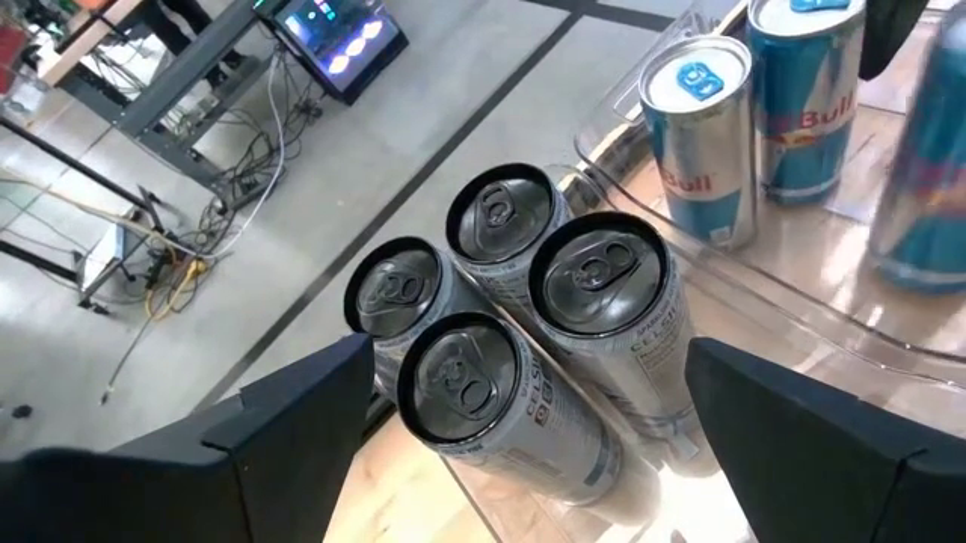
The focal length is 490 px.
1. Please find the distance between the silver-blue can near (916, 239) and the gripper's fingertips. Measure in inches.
10
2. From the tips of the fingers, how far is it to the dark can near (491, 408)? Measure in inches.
3
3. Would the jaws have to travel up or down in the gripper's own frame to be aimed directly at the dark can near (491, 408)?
down
